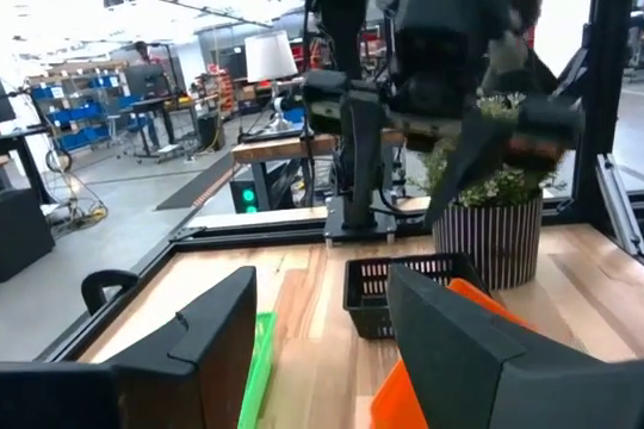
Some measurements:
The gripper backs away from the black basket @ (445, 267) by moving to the left.
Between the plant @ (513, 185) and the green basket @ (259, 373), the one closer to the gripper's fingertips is the green basket.
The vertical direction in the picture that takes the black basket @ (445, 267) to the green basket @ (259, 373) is down.
